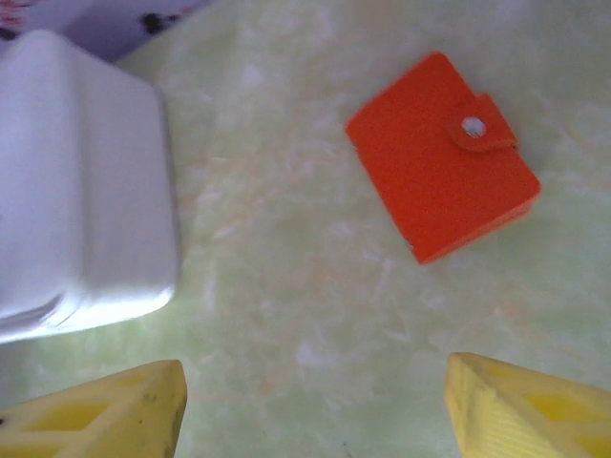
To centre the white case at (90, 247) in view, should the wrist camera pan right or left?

left

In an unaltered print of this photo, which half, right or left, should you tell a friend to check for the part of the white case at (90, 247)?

left

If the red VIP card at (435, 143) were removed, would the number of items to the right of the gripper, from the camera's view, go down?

yes

